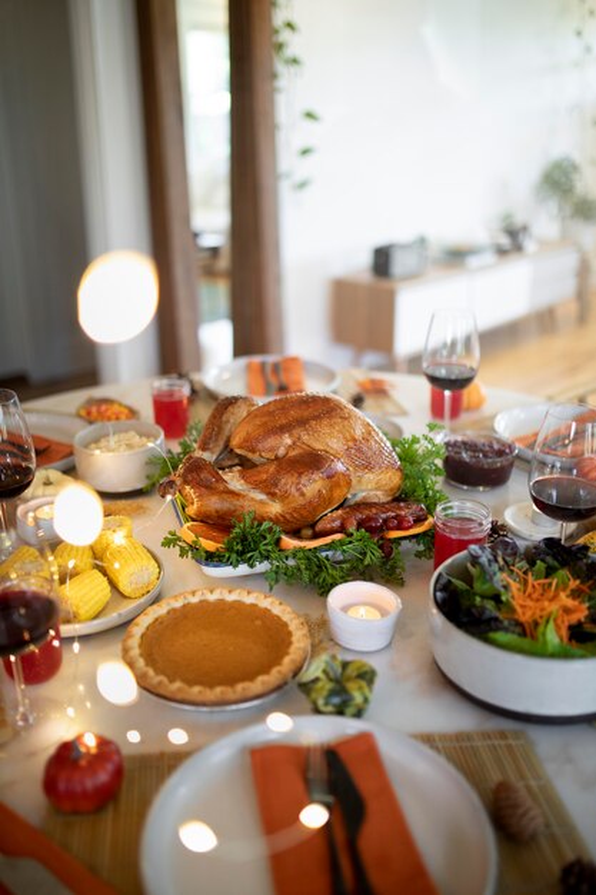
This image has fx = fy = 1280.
Let me know the depth of the white plate at (x=237, y=376). I need it in meters.
2.57 meters.

Determine the physical width of the small white bowl at (x=117, y=461). I need it in meters.
0.15 meters.

What would the glass of red wine at (x=450, y=353) measure tip to tip in meters?
0.21 meters.

How long is the white plate at (x=237, y=376), as best you can tell in meters?
0.27 meters.

What size is the pie crust along its longest edge in meters?
0.24 meters.

